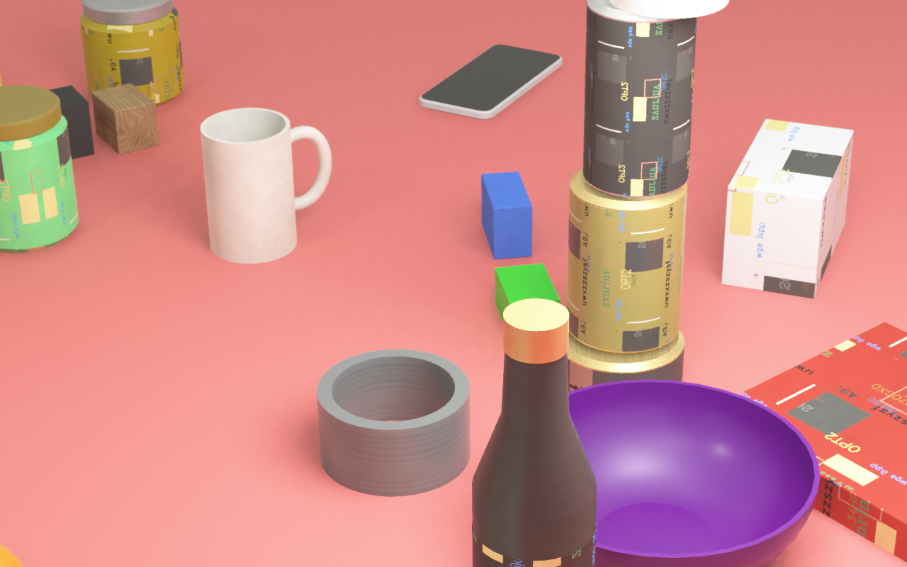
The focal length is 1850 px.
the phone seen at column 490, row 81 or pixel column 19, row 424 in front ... Pixel column 19, row 424
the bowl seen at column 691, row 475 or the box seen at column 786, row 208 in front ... The bowl
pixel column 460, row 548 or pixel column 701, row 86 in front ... Pixel column 460, row 548
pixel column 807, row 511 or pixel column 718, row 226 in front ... Pixel column 807, row 511
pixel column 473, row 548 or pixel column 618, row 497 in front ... Pixel column 473, row 548
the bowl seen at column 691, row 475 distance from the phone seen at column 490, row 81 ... 641 millimeters
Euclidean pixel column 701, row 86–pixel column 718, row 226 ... 280 millimeters
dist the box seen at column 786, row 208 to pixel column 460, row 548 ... 385 millimeters
